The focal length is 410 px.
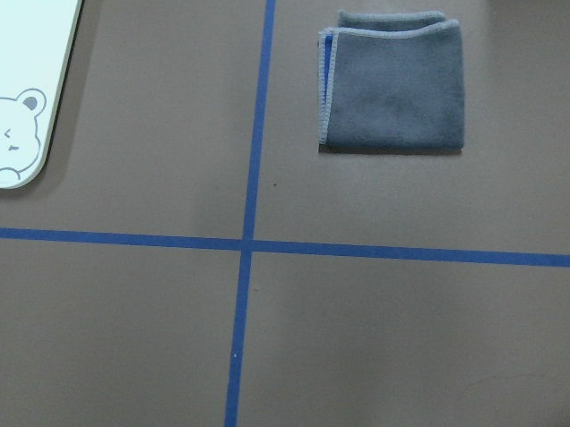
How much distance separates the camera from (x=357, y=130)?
1.203ft

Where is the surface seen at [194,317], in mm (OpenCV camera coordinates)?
(-78, 90, 358)

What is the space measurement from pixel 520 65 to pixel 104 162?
400 mm

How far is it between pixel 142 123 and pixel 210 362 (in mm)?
234

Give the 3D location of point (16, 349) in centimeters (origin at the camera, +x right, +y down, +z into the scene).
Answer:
(-24.0, 12.2, 36.9)

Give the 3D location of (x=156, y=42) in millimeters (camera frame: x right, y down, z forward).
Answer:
(-133, -177, 428)

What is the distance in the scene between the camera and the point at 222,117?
15.71 inches

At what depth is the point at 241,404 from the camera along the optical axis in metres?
0.337

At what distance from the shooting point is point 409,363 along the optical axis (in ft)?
1.081

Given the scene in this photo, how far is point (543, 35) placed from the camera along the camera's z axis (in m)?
0.381

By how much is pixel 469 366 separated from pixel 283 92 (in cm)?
28.7

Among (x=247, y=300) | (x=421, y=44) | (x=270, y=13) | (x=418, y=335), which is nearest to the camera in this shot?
(x=418, y=335)

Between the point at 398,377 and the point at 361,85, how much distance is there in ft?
0.827

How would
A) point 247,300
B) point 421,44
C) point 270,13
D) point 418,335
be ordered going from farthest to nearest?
point 270,13 > point 421,44 > point 247,300 > point 418,335

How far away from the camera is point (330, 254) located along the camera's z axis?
35.7 centimetres

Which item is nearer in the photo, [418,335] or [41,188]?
[418,335]

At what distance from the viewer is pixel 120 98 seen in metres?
0.418

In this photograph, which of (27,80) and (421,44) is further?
(27,80)

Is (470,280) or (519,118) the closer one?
(470,280)

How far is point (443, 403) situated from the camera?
1.050ft

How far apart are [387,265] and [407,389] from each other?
98mm

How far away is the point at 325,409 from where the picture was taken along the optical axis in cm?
32.8

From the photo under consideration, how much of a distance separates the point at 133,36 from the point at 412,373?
16.53 inches
